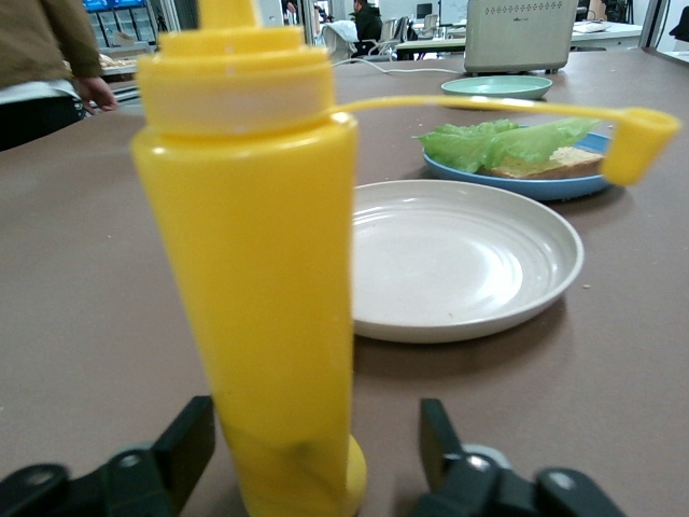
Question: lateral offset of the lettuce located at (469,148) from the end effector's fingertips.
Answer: 13.3 cm right

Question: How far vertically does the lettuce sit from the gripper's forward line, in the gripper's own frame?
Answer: 14.0 cm up

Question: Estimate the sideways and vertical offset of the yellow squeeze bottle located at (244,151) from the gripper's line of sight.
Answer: 0.8 cm left and 8.9 cm up

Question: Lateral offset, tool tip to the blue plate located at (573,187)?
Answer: 19.8 cm right

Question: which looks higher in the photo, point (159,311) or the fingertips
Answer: point (159,311)

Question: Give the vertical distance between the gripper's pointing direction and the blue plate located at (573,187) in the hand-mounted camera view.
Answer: 9.8 cm up

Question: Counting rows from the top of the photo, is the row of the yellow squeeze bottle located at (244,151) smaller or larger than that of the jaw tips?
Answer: smaller

